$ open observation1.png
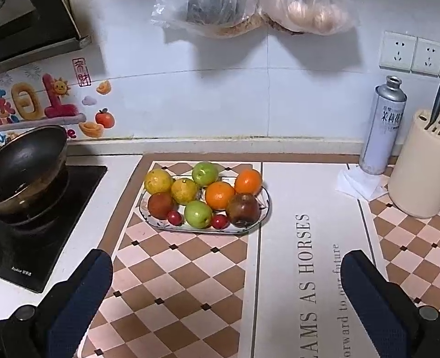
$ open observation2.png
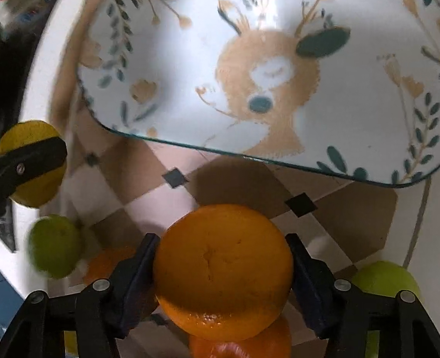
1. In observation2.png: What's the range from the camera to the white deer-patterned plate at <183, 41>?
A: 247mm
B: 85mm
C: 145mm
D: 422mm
C
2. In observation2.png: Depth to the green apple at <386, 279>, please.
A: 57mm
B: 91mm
B
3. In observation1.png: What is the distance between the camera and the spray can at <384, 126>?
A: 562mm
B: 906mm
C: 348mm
A
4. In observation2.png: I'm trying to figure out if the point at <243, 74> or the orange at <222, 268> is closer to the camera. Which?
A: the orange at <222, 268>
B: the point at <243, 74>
A
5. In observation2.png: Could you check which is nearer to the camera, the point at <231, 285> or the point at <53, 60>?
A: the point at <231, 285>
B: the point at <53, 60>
A
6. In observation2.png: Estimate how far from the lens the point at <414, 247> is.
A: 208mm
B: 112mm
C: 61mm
B
